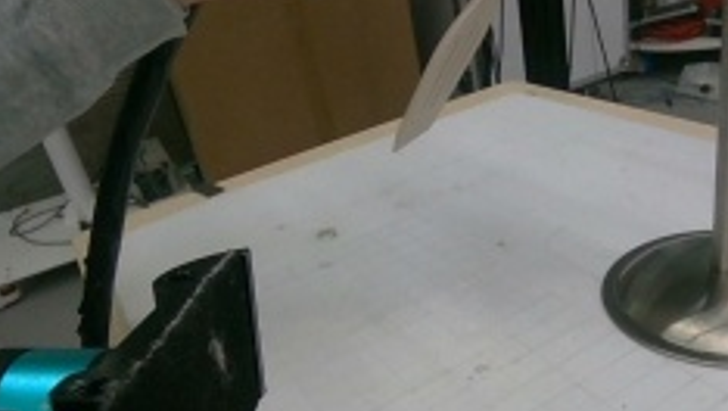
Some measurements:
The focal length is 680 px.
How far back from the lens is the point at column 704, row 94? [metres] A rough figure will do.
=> 2.69 metres
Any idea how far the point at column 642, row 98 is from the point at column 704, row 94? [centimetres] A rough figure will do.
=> 25 centimetres
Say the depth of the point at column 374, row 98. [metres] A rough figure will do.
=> 2.33 metres
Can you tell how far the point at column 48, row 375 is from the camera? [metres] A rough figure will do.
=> 0.08 metres
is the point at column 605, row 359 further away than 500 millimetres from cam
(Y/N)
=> N
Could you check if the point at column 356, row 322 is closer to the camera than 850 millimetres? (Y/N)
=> Y
